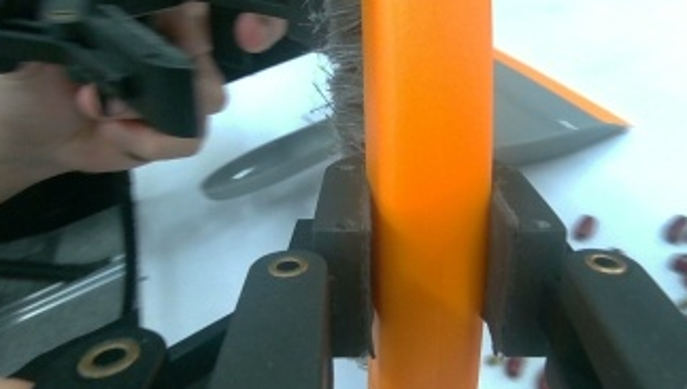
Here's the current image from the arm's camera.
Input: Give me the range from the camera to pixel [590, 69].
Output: Looks like 13.0 inches.
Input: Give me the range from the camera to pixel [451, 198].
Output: Looks like 3.1 inches.
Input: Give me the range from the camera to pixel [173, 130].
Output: Looks like 5.5 inches.
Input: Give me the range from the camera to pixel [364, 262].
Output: Looks like 2.9 inches.
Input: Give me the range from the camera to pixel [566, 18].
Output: Looks like 15.3 inches.
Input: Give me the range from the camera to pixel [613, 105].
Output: Looks like 11.7 inches.
